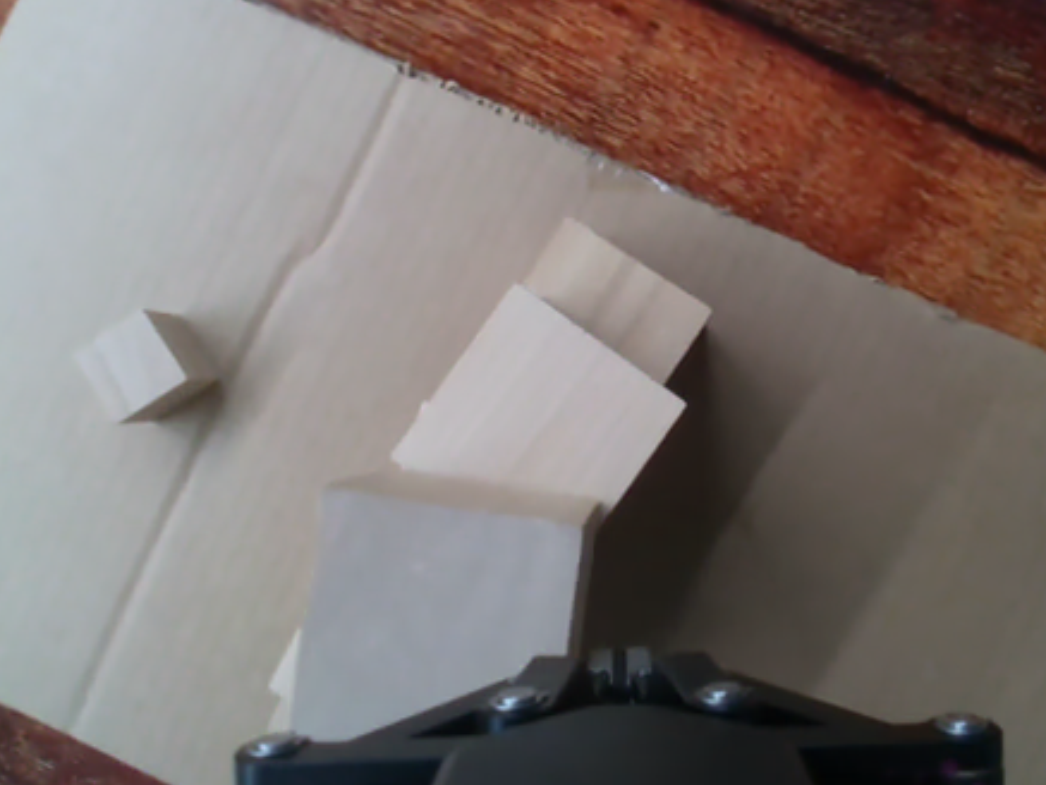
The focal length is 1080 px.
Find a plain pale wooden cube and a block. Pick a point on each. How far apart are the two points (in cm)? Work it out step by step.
Plain pale wooden cube: pixel (144, 364), depth ≈ 38.8 cm
Block: pixel (628, 307), depth ≈ 35.8 cm
Difference across the image ≈ 17.4 cm
Depth difference = 38.8 − 35.8 = 3.0 cm
Total distance = √(difference across the image² + depth difference²) = √(17.4² + 3.0²) = 17.7 cm
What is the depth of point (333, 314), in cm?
41.9
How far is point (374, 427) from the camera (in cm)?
41.8
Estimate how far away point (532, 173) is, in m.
0.42
